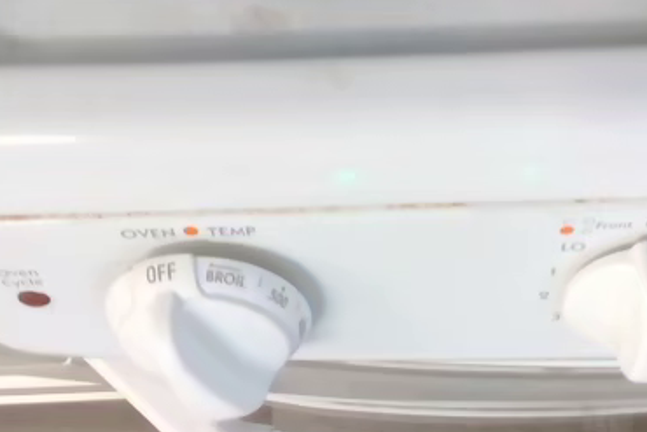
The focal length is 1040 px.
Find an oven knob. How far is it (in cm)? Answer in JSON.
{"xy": [210, 324], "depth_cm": 29.3}
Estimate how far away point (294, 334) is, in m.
0.307
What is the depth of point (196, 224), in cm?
28.8
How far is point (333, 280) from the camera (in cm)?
31.1
